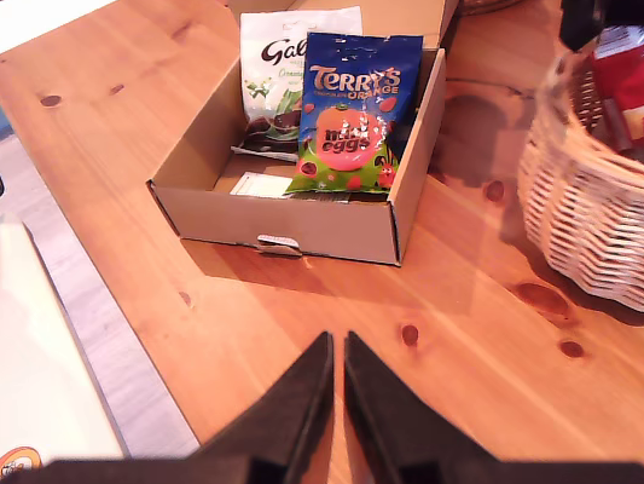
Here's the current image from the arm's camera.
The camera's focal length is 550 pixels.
Measured from the camera, pixel (452, 352) is 0.364 meters away.
Of pixel (479, 381) and pixel (637, 196), nearest the camera position is pixel (637, 196).
Between pixel (400, 39) and pixel (557, 230), the one lying at greater depth is pixel (400, 39).
From where the picture was taken, the wooden table at (539, 378) is about 0.343 meters away.
The range from the camera to pixel (604, 343) is 0.350 meters.
The z-distance from the camera to pixel (453, 380) is 0.352 meters.
